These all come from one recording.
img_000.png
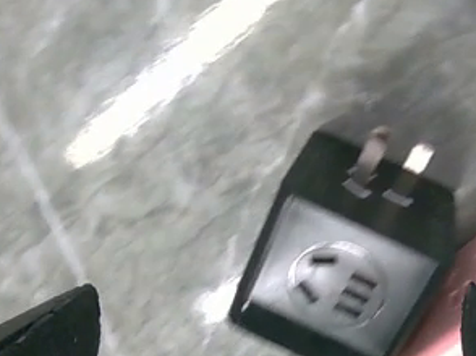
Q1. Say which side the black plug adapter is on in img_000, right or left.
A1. Right

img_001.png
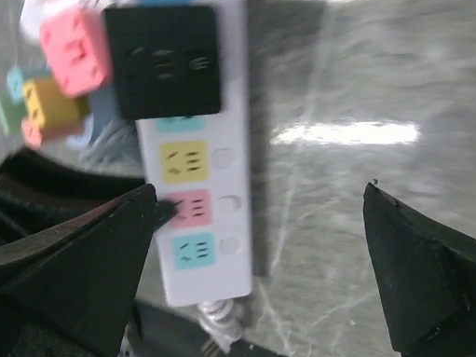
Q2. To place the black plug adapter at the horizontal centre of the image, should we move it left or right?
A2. Right

